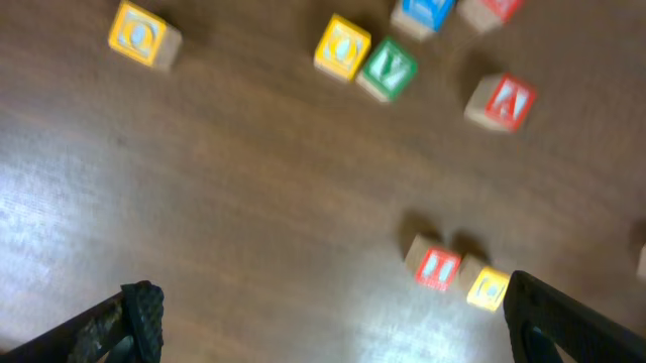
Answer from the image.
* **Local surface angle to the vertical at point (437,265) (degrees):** 89 deg
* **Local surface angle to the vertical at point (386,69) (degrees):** 88 deg
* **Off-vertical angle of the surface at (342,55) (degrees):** 89 deg
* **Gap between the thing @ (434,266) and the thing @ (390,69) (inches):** 4.6 inches
